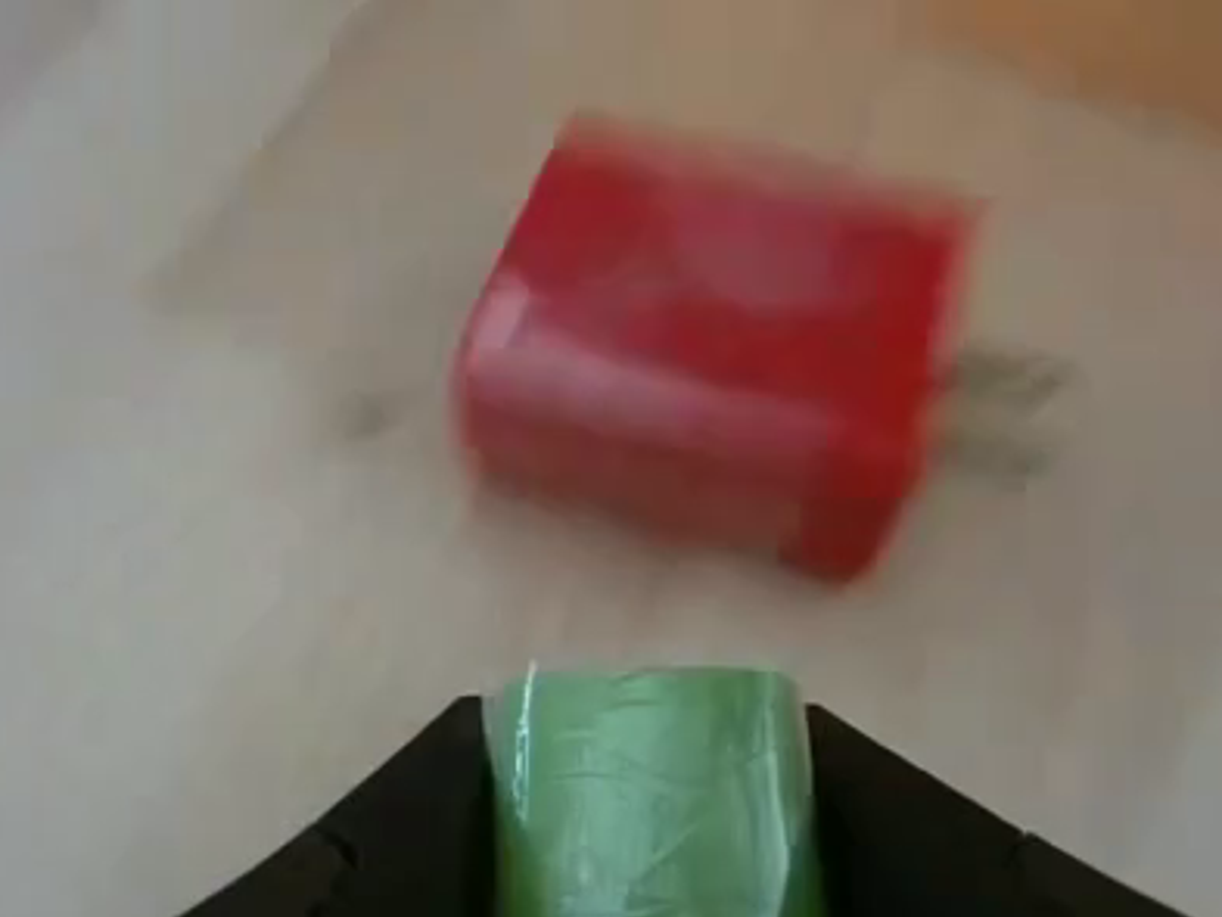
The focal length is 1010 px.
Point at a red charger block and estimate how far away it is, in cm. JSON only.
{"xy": [698, 371], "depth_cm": 11.7}
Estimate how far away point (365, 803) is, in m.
0.079
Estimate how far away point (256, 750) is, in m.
0.127
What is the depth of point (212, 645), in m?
0.134
